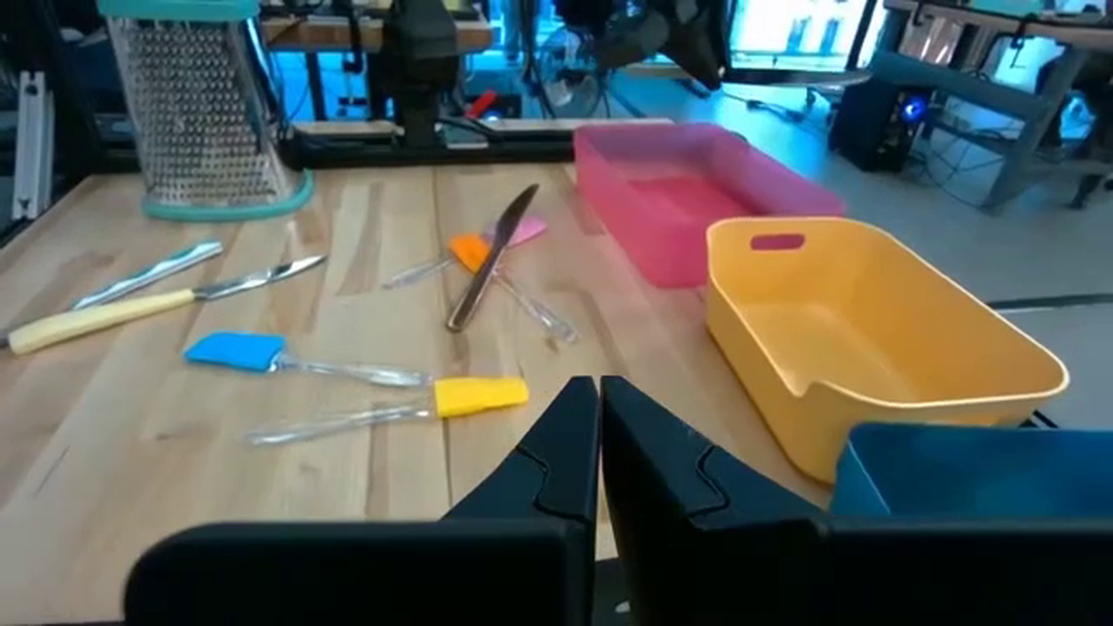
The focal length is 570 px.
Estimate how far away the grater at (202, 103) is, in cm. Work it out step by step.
Real size: about 12.1 cm
Endpoints: (133, 119), (270, 89)
Size in the image = sqrt((270 - 133)^2 + (119 - 89)^2) = 140 px
Distance from the camera = focal length * real size / size in the image = 570 * 12.1 / 140 = 49.3 cm
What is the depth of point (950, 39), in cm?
312.1
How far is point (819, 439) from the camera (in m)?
0.311
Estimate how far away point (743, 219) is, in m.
0.444
